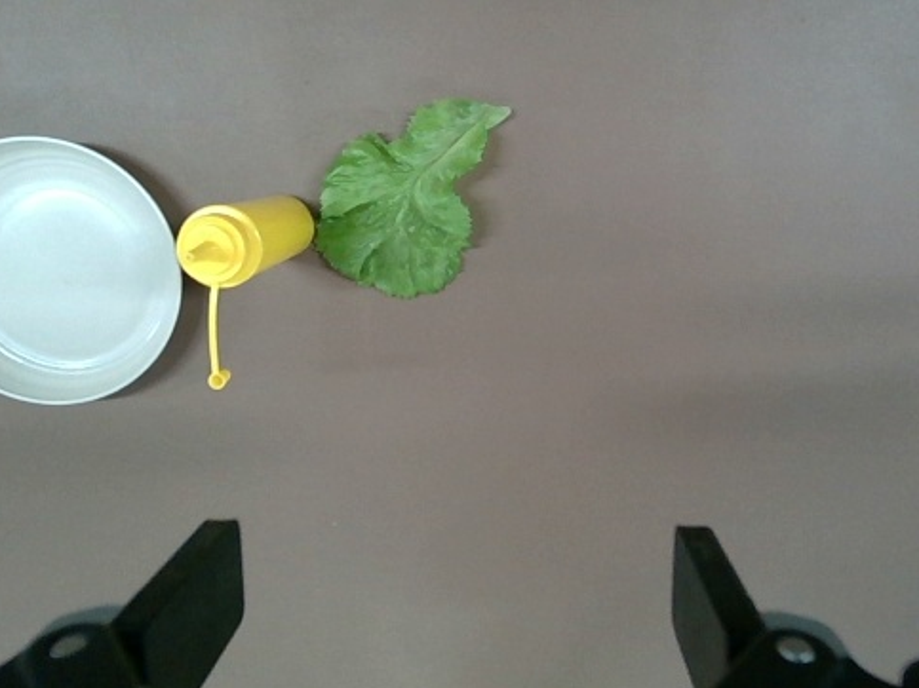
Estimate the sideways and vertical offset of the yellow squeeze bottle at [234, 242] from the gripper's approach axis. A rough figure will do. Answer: It's 5 inches to the left and 2 inches up in the gripper's frame.
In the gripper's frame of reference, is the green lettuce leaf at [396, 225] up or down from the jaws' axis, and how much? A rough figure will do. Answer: The gripper's vertical error to the green lettuce leaf at [396, 225], expressed in its own frame, is 2 inches up.
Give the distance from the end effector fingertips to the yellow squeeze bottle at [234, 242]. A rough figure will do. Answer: The gap is 11 inches.
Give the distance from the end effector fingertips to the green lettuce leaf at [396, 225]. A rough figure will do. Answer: The gap is 15 inches.
